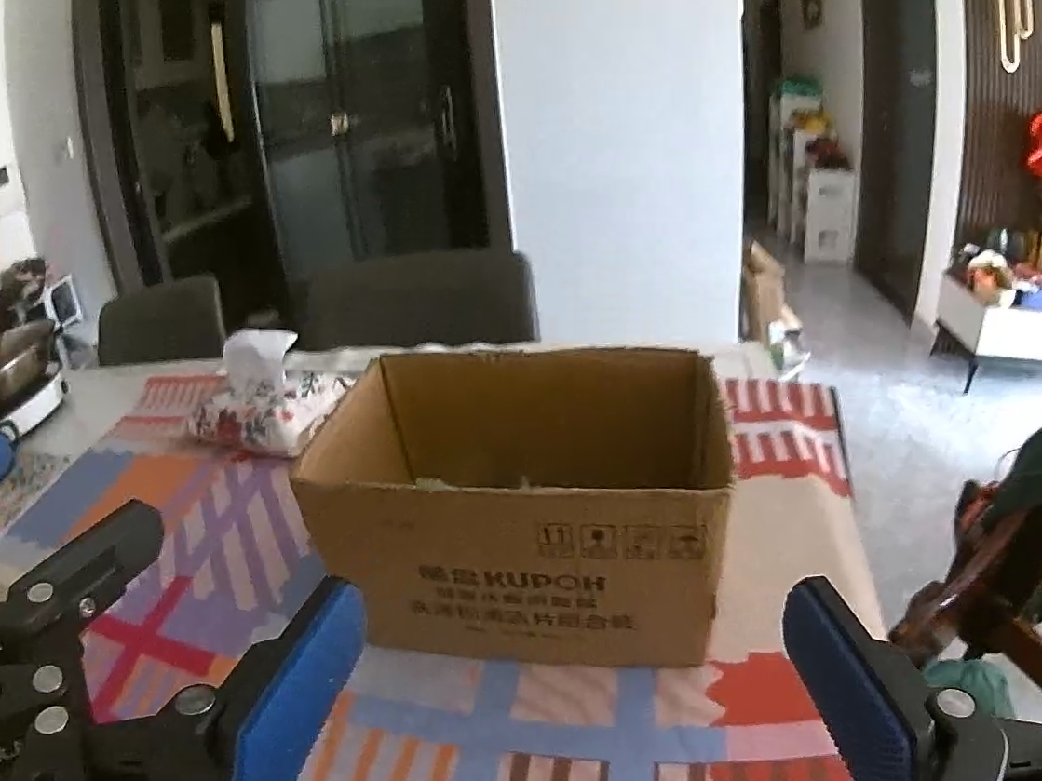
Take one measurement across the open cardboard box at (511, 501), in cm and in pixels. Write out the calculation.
Real size ≈ 20.5 cm
Edge pixels: (511, 350), (511, 660)
Size in pixels = 660 − 350 = 310 px
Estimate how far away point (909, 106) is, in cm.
236.4
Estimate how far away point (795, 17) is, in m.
3.46
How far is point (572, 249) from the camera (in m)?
1.46
